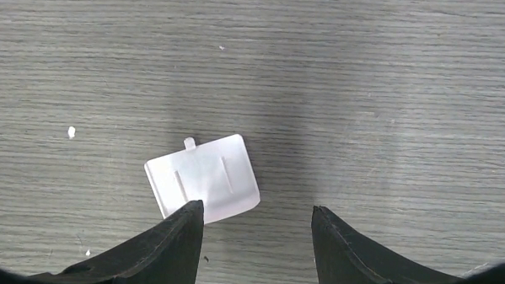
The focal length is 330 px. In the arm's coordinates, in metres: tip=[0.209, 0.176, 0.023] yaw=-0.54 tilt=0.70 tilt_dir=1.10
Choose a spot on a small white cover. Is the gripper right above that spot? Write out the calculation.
Small white cover: at (201, 190)
Spot straight below the gripper: (258, 205)
Offset right in the image ≈ -0.027 m
Offset up in the image ≈ 0.008 m
Image right, in the arm's axes = (cos(yaw), sin(yaw)) = (cos(-0.54), sin(-0.54)) = (0.858, -0.514)
Image up, in the arm's axes = (-sin(yaw), cos(yaw)) = (0.514, 0.858)
Move = offset right × image right + offset up × image up = -0.027 × (0.858, -0.514) + 0.008 × (0.514, 0.858) = (-0.019, 0.021) m
Target = tip + move = (0.209, 0.176) + (-0.019, 0.021) = (0.190, 0.197) m
Distance to move = √((-0.019)² + 0.021²) = 0.028 m
Lined up (within 0.02 m)? 0.028 ≥ 0.02, so no
